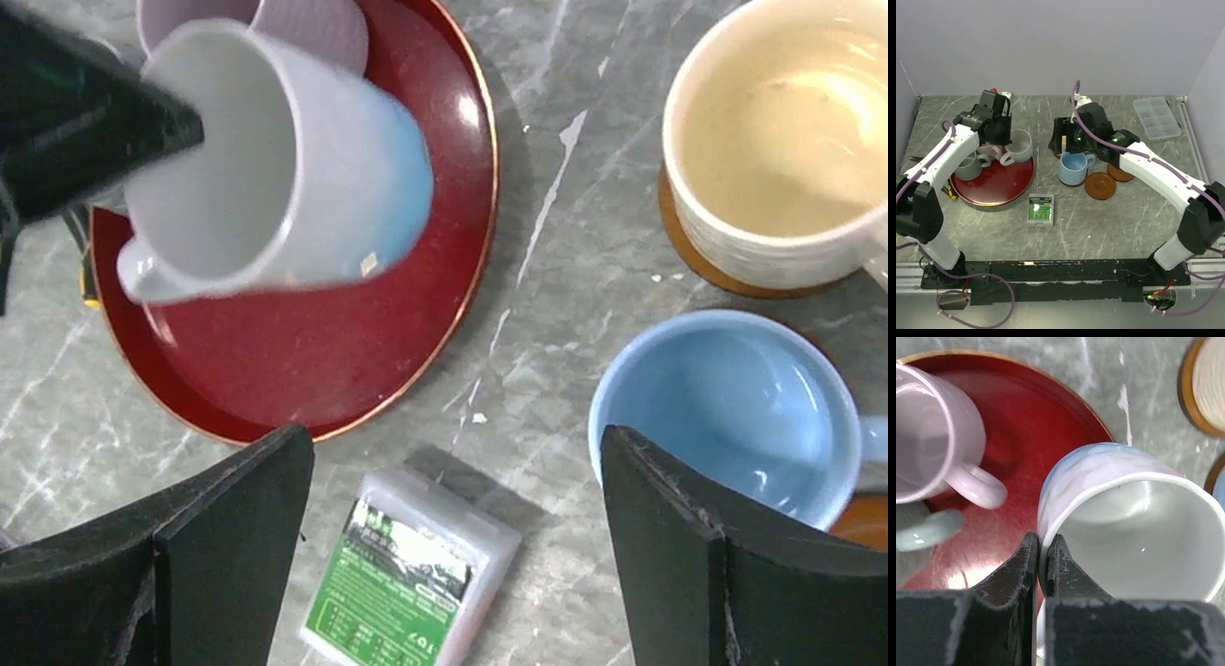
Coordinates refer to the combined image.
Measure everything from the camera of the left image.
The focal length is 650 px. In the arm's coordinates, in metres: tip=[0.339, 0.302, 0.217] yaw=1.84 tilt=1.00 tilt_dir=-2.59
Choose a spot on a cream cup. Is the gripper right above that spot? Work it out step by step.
Cream cup: pixel (799, 127)
Going straight down, the gripper lands at: (626, 416)
Error right in the image ≈ 0.084 m
Error up in the image ≈ 0.129 m
Image right, in the arm's axes = (cos(yaw), sin(yaw)) = (cos(1.84), sin(1.84)) = (-0.266, 0.964)
Image up, in the arm's axes = (-sin(yaw), cos(yaw)) = (-0.964, -0.266)
Move = error right * image right + error up * image up = 0.084 * (-0.266, 0.964) + 0.129 * (-0.964, -0.266) = (-0.147, 0.047) m
Goal = tip + move = (0.339, 0.302) + (-0.147, 0.047) = (0.192, 0.349) m
Distance to move = sqrt((-0.147)^2 + 0.047^2) = 0.154 m
Lined up (within 0.02 m)? 0.154 >= 0.02, so no
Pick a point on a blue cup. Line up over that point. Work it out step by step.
Blue cup: pixel (724, 404)
Going straight down, the gripper lands at: (626, 416)
Error right in the image ≈ 0.048 m
Error up in the image ≈ 0.006 m
Image right, in the arm's axes = (cos(yaw), sin(yaw)) = (cos(1.84), sin(1.84)) = (-0.266, 0.964)
Image up, in the arm's axes = (-sin(yaw), cos(yaw)) = (-0.964, -0.266)
Move = error right * image right + error up * image up = 0.048 * (-0.266, 0.964) + 0.006 * (-0.964, -0.266) = (-0.019, 0.045) m
Goal = tip + move = (0.339, 0.302) + (-0.019, 0.045) = (0.320, 0.347) m
Distance to move = sqrt((-0.019)^2 + 0.045^2) = 0.049 m
Already lined up (within 0.02 m)? 0.049 >= 0.02, so no
